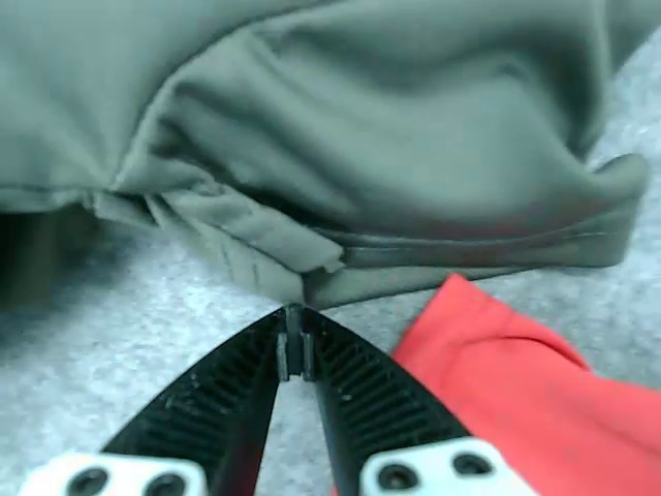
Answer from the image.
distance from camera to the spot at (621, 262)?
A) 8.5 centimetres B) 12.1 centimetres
B
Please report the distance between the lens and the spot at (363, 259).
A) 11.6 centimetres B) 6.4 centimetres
A
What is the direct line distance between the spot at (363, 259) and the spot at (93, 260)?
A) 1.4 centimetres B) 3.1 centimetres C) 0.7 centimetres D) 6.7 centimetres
D
